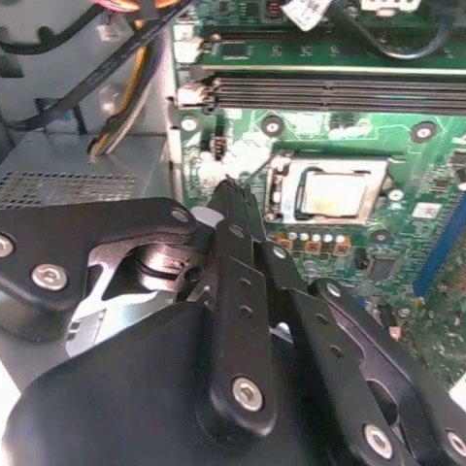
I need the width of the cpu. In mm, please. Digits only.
38

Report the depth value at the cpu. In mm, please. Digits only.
220

